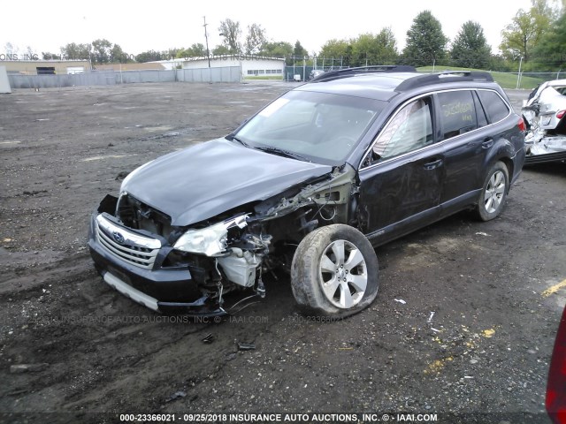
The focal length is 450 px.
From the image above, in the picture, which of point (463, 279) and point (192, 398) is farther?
point (463, 279)

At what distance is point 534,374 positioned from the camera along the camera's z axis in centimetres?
302

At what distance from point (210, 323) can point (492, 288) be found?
8.57 feet

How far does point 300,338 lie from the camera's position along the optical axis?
11.0 ft

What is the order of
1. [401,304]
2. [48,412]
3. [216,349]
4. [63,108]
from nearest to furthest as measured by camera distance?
1. [48,412]
2. [216,349]
3. [401,304]
4. [63,108]

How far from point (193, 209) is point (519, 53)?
75881 millimetres

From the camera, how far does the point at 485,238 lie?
5332 mm

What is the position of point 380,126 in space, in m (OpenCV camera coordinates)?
(0.90, -0.79, 4.13)

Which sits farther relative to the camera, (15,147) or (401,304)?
(15,147)

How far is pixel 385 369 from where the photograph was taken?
9.95 feet

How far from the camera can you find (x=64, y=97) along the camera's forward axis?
2742cm

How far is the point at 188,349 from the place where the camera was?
3.23 m

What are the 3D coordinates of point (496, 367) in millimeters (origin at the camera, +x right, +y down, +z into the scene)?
(1474, 1071, 3080)

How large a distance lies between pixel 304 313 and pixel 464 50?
62.1 metres

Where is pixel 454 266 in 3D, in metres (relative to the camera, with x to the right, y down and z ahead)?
(1.76, 0.56, 4.60)

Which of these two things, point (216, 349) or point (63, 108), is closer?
point (216, 349)

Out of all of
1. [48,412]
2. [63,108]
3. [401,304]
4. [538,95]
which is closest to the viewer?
[48,412]

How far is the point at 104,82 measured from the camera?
4969 cm

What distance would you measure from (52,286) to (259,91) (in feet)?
93.0

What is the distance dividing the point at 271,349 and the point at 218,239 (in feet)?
2.90

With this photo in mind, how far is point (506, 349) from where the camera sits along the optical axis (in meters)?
3.27

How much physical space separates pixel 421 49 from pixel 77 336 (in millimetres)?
62116

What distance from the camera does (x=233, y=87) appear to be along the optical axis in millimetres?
37812
